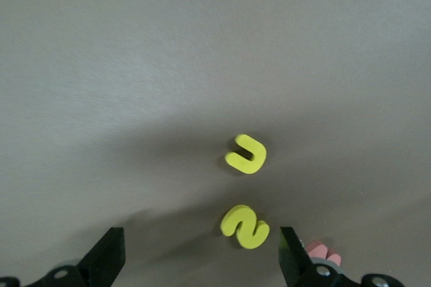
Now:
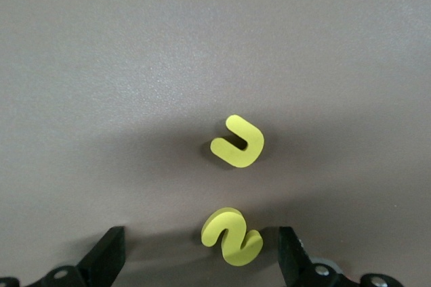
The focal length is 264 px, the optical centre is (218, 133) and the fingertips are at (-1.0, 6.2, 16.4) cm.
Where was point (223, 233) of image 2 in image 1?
[238, 225]
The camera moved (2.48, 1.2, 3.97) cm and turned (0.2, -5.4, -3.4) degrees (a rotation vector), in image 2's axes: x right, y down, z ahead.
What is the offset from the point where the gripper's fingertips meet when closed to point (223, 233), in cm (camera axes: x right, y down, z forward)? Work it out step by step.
In image 1: (238, 225)
Lens distortion: small
Corrected for the turn = (238, 225) rotated by (-0.2, 5.4, 3.4) degrees = (258, 229)
Disparity in x = 258 - 223 = 35 px
Pixels from centre = 258 - 218 = 40 px
Depth = (focal length · move right - pixels from centre · move ahead) / disparity = (264 · 2.48 - 40 · 3.97) / 35 = (654.72 - 158.8) / 35 = 495.92 / 35 = 14.2 cm
Right of the camera = (x - centre x) · depth / focal length = (223 - 218) · 14.2 / 264 = 0.3 cm
Down from the camera = (y - centre y) · depth / focal length = (233 - 133) · 14.2 / 264 = 5.4 cm
From the fingertips = (right, down, depth) - fingertips = (0.3, 5.4, 14.2) - (-1.0, 6.2, 16.4) = (1.3, -0.8, -2.2) cm
If I closed now, would that point be between the fingertips? yes
